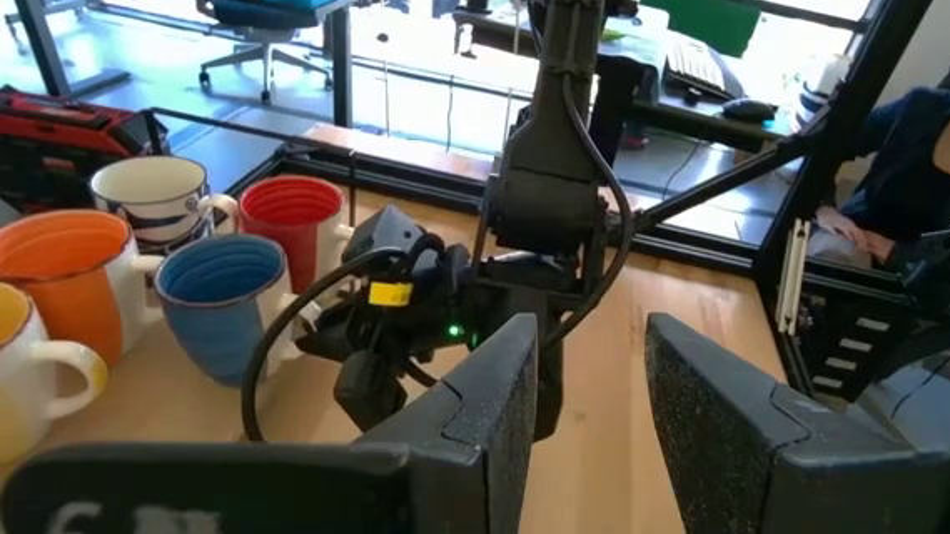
### From the wrist camera's view, on which side of the gripper, right or left, could another object sit while sharing the handle near (57, 351)'s side? Answer in JSON.
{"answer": "left"}

### Would turning the camera right reduce the error in centring the handle near (57, 351)? Answer in JSON.
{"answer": "no"}

